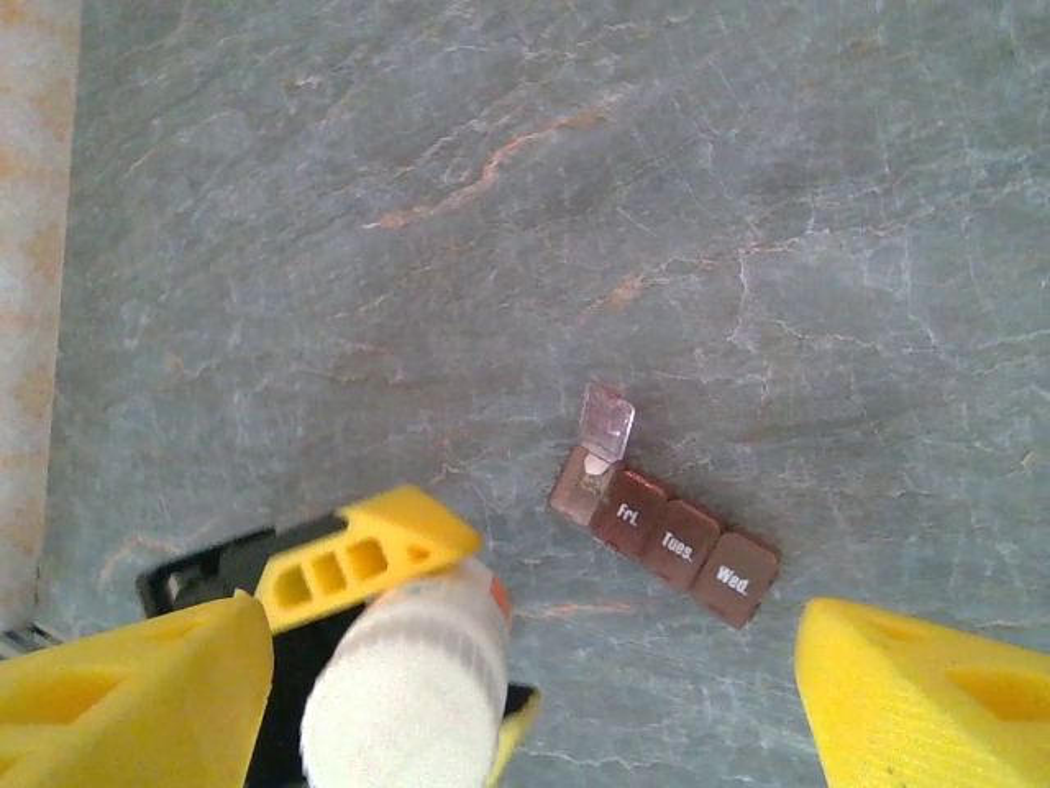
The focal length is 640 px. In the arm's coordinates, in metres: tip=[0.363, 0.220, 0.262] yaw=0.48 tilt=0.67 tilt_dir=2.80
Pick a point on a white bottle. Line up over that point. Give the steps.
White bottle: at (406, 701)
Spot straight below the gripper: (773, 470)
Error right in the image ≈ -0.041 m
Error up in the image ≈ -0.028 m
Image right, in the arm's axes = (cos(yaw), sin(yaw)) = (cos(0.48), sin(0.48)) = (0.887, 0.462)
Image up, in the arm's axes = (-sin(yaw), cos(yaw)) = (-0.462, 0.887)
Move = error right × image right + error up × image up = -0.041 × (0.887, 0.462) + (-0.028) × (-0.462, 0.887) = (-0.023, -0.044) m
Goal = tip + move = (0.363, 0.220) + (-0.023, -0.044) = (0.340, 0.176) m
Length of the move = √((-0.023)² + (-0.044)²) = 0.050 m
Lined up already (within 0.02 m)? 0.050 ≥ 0.02, so no
